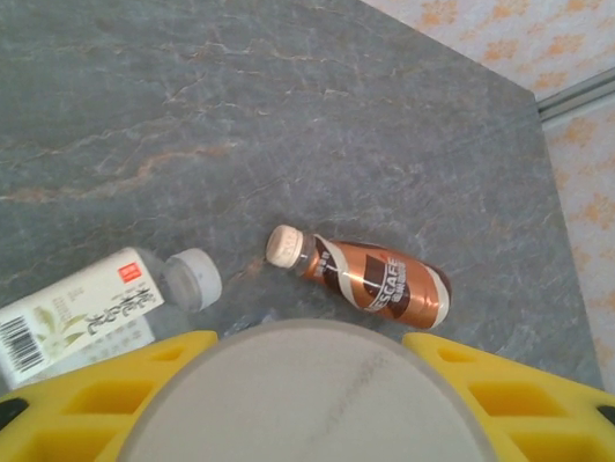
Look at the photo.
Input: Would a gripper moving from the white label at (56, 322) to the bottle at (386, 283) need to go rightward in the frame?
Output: Yes
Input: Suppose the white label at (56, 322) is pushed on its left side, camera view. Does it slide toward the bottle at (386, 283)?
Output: Yes
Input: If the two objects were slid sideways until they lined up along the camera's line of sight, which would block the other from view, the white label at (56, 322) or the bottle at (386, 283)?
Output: The white label
